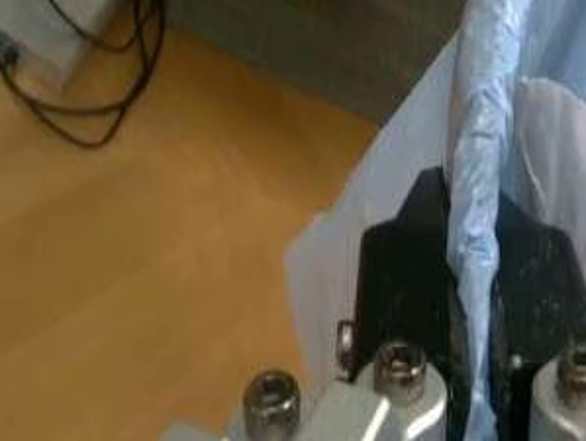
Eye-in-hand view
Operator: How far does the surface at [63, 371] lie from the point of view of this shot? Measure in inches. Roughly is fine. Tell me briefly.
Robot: Estimated at 33 in.
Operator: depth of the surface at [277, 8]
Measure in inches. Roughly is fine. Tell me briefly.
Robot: About 41 in.
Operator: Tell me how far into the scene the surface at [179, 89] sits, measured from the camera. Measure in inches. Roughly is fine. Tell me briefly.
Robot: It's roughly 42 in from the lens.
